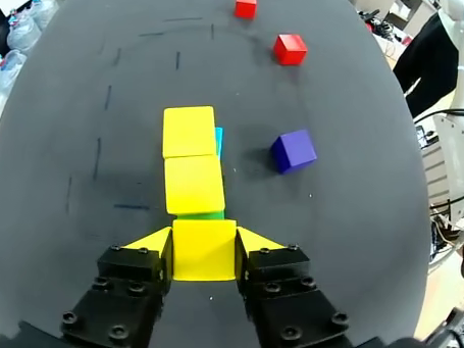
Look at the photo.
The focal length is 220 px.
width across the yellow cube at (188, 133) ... 29 millimeters
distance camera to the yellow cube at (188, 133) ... 122 millimeters
